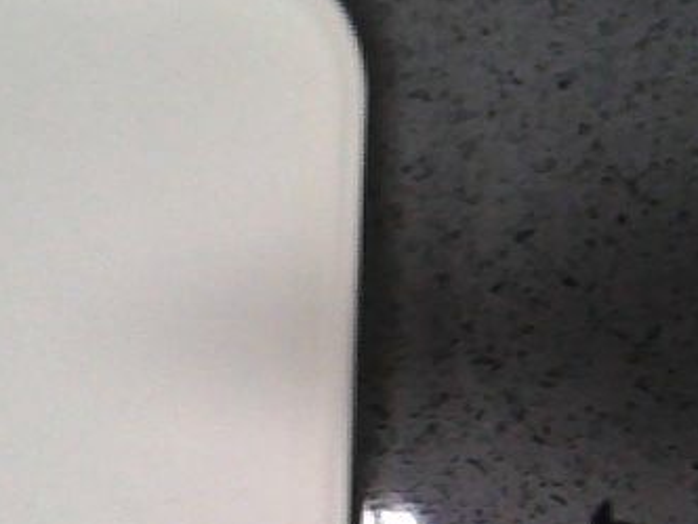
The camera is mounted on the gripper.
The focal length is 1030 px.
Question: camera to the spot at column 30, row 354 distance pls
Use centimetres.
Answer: around 23.1 centimetres

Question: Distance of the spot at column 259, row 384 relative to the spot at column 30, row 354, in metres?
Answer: around 0.050 metres

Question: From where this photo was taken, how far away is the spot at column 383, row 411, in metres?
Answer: around 0.224 metres

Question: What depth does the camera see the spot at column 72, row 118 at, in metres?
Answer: around 0.230 metres

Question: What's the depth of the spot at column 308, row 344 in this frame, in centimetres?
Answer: around 22.5 centimetres

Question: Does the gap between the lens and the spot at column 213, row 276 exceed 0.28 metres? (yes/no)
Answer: no

